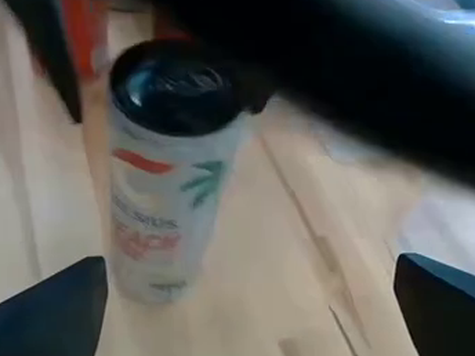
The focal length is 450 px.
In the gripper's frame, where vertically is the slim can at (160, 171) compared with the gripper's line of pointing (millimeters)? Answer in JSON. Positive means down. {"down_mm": -6}
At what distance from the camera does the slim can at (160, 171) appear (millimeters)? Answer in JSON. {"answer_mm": 175}
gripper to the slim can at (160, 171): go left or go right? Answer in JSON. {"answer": "left"}
